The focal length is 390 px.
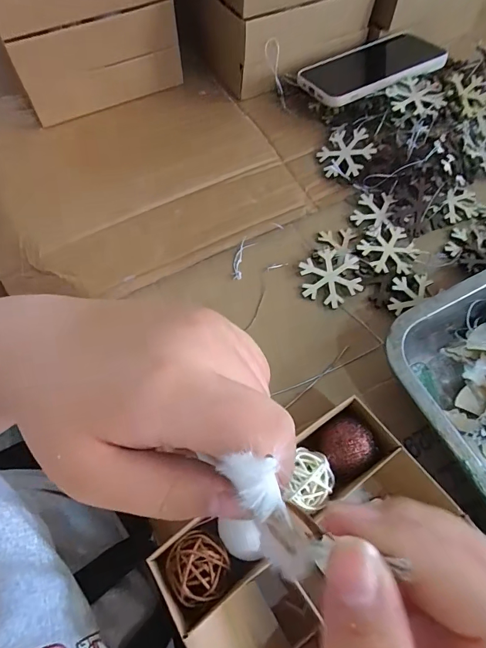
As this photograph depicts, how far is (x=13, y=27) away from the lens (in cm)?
33.1

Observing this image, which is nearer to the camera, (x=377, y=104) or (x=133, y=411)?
(x=133, y=411)

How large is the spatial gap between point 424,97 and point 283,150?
5.64 inches

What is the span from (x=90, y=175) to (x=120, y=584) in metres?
0.350

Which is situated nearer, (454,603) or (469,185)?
(454,603)

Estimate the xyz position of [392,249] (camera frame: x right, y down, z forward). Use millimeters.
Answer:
(137, -68, 361)

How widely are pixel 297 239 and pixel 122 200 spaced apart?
168 millimetres

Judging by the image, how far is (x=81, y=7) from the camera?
344 millimetres

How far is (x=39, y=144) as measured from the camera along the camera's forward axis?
391mm

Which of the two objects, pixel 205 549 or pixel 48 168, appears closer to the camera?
pixel 205 549

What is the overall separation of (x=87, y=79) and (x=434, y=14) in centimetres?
38.8

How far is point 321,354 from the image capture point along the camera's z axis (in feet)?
1.061

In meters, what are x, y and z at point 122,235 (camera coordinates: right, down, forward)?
(-0.110, -0.081, 0.360)

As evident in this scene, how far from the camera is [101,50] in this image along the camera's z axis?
1.249ft

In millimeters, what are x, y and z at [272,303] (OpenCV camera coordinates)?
(26, -18, 344)

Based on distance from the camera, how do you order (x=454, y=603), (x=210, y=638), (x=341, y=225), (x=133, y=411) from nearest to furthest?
(x=454, y=603)
(x=133, y=411)
(x=210, y=638)
(x=341, y=225)

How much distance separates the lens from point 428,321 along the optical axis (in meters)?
0.294

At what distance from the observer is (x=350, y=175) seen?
1.274ft

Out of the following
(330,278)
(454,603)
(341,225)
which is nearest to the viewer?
(454,603)

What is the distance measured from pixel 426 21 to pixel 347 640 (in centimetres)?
56.5

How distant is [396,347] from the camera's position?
274 millimetres

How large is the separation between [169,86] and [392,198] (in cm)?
27.5

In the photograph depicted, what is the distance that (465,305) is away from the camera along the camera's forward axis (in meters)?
0.303
